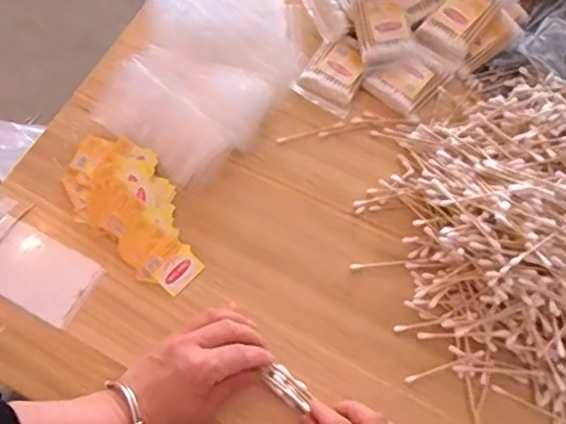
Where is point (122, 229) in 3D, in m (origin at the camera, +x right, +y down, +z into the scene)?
(-0.138, 0.015, 0.483)

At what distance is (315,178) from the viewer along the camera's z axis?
1.730ft

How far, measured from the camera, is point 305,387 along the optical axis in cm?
45.3

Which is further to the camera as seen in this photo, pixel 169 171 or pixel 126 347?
pixel 169 171

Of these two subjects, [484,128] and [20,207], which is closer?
[20,207]

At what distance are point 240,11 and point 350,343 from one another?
32.1 cm

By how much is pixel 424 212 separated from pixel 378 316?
106 millimetres

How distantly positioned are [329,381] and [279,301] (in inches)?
2.97

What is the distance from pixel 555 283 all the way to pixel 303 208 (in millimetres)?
204

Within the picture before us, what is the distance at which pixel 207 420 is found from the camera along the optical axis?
43.9 cm

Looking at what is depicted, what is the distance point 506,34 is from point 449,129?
0.120 m

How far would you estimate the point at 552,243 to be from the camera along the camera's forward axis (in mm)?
472

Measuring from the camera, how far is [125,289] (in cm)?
46.9

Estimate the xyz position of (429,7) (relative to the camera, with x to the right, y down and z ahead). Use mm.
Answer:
(147, -208, 603)

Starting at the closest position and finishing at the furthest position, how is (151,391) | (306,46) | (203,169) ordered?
(151,391), (203,169), (306,46)

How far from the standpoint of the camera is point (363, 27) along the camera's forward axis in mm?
566

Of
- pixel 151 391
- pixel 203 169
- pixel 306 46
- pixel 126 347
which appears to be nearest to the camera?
pixel 151 391

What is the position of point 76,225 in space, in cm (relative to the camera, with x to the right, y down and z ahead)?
(-18.0, 1.2, 48.6)

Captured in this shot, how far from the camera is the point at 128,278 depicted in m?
0.474

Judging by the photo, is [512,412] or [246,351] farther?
[512,412]

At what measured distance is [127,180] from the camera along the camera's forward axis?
489 millimetres

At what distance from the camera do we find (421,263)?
50.9cm

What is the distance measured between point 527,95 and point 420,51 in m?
0.106
